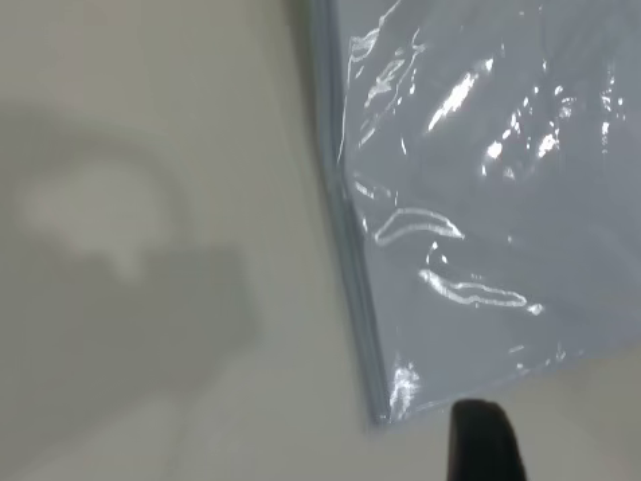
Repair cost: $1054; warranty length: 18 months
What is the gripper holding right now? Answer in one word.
Nothing
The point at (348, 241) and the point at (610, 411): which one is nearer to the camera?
point at (348, 241)
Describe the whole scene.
A flat grey item in shiny, clear wrapping lies on a plain, pale surface, running off the top and right of the view. A soft shadow falls across the left side. A dark, rounded tip, likely part of the gripper, pokes in at the bottom.
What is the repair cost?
$1054
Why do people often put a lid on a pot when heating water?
A lid traps heat so the water boils faster.
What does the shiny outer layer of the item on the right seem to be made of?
Clear plastic
